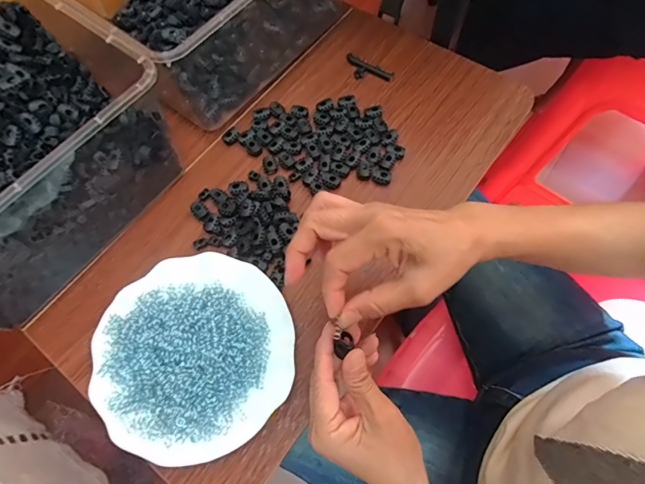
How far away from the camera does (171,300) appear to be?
378 millimetres

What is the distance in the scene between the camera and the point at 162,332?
1.180 ft

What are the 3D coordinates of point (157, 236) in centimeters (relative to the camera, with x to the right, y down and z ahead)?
(-18.7, -0.6, 44.4)

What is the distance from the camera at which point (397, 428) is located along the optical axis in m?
0.285

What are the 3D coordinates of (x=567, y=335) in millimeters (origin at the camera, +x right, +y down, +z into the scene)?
(298, 113, 471)

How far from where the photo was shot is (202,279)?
392 mm

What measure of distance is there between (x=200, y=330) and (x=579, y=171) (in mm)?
1126

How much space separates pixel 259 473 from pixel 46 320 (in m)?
0.268

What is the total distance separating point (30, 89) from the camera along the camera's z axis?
1.357ft

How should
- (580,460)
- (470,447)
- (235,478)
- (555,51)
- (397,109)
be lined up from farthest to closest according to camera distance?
1. (555,51)
2. (397,109)
3. (470,447)
4. (235,478)
5. (580,460)

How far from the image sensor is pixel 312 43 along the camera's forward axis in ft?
1.662

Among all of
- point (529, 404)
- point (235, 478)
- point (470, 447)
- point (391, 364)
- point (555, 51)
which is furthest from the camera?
point (555, 51)

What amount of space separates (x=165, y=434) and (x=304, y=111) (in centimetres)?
37.5

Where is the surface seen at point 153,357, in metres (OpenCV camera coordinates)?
(-0.152, 0.104, 0.351)

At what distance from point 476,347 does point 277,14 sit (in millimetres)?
509

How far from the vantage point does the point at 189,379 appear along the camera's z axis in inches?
13.57

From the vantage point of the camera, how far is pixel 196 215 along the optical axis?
1.428ft

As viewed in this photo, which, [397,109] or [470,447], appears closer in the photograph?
[470,447]

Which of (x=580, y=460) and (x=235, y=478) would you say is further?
(x=235, y=478)

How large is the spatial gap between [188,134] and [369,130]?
0.220 metres

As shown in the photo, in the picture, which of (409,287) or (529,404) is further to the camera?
(529,404)

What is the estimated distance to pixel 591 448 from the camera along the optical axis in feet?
0.800

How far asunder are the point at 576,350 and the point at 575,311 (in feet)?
0.154
